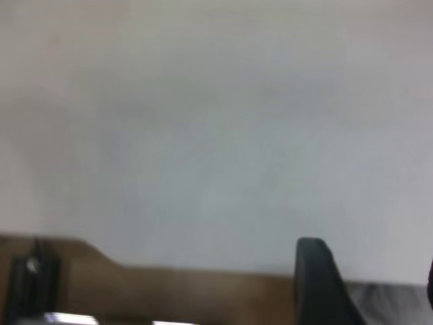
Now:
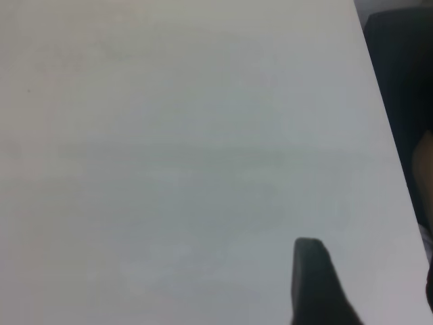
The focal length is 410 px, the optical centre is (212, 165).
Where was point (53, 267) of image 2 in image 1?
[128, 186]
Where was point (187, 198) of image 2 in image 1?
[256, 121]
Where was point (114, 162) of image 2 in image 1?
[181, 79]
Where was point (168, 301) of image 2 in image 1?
[235, 224]
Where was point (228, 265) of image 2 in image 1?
[295, 192]
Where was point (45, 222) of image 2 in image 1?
[118, 142]
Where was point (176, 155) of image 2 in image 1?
[246, 72]
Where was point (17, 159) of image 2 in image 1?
[86, 74]
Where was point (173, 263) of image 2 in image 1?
[241, 188]
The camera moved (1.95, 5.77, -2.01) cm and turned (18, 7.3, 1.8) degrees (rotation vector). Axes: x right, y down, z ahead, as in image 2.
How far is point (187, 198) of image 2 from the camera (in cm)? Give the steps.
In image 1: (256, 121)
Lens distortion: small
With the camera's turn undone = (256, 121) rotated by (-18, -7.3, -1.8) degrees = (204, 251)
Shift in y = 251 - 198 = 53 px
Pixels from centre = 251 - 165 = 86 px
Depth = (focal length * move down - pixels from centre * move ahead) / shift = (410 * 5.77 - 86 * (-2.01)) / 53 = (2365.7 - (-172.86)) / 53 = 2538.56 / 53 = 47.9 cm
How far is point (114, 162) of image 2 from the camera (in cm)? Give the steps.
In image 1: (181, 79)
Lens distortion: small
With the camera's turn undone = (181, 79) rotated by (-18, -7.3, -1.8) degrees = (127, 211)
Shift in y = 211 - 162 = 49 px
Pixels from centre = 211 - 165 = 46 px
Depth = (focal length * move down - pixels from centre * move ahead) / shift = (410 * 5.77 - 46 * (-2.01)) / 49 = (2365.7 - (-92.46)) / 49 = 2458.16 / 49 = 50.2 cm
